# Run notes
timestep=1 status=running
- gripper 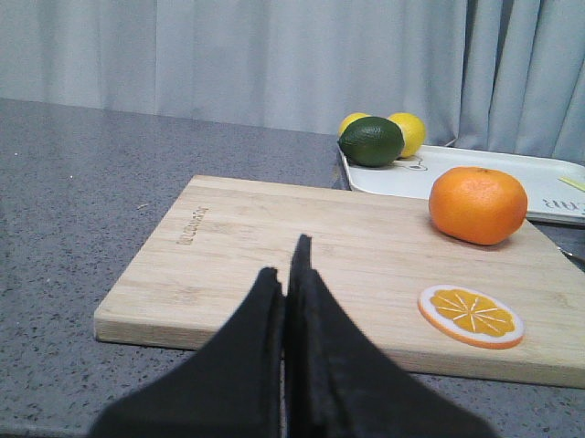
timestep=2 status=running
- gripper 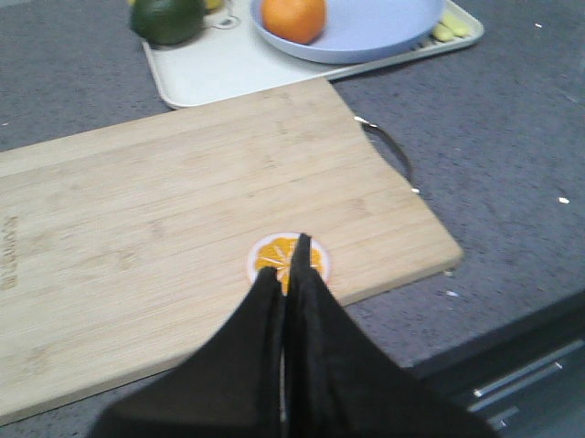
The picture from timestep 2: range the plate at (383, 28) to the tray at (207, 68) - 223 mm.
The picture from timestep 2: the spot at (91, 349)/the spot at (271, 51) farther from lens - The spot at (271, 51).
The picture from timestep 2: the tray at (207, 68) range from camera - 505 mm.
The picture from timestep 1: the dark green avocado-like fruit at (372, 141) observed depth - 574 mm.
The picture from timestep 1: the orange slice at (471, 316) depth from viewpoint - 263 mm.
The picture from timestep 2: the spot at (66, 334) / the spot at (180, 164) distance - 160 mm.
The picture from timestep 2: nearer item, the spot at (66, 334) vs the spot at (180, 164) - The spot at (66, 334).
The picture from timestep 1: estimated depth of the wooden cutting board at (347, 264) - 311 mm.
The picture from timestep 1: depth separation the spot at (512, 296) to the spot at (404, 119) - 356 mm.
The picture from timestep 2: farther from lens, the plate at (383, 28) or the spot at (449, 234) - The plate at (383, 28).
